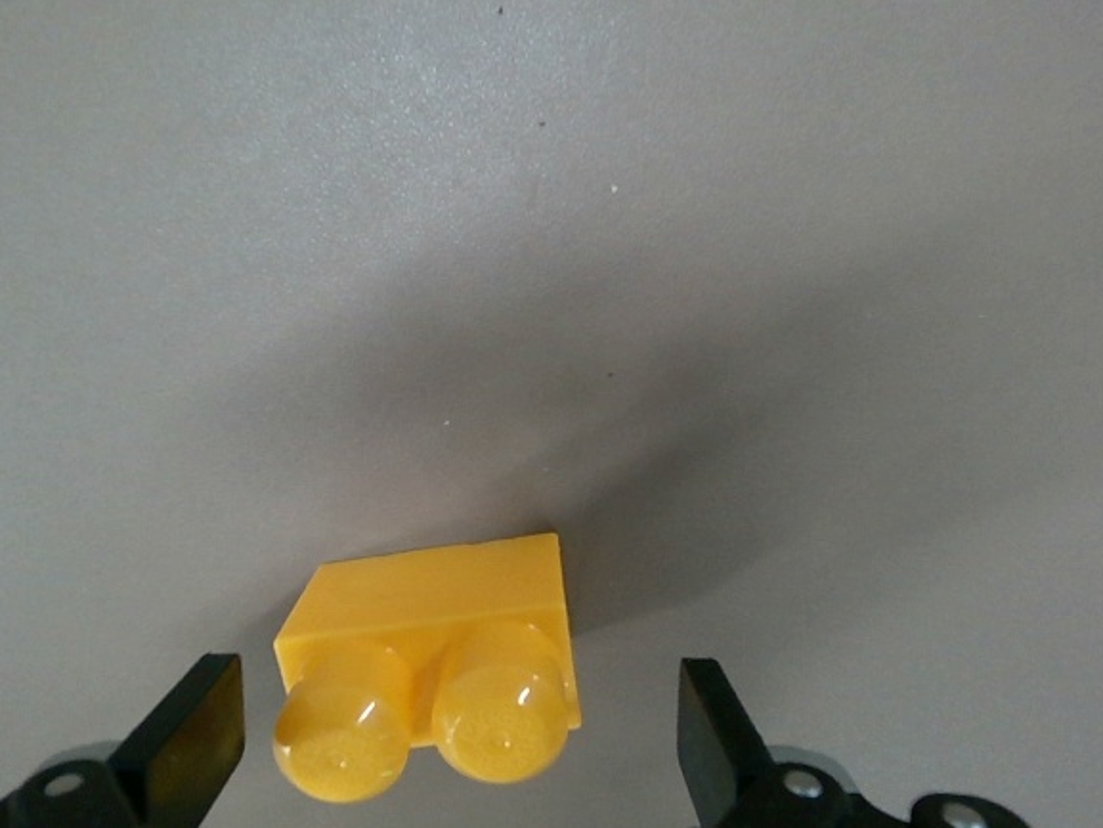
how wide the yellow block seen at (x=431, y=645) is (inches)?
2.3 in or so.
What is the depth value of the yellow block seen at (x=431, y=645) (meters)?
I'd estimate 0.153 m.
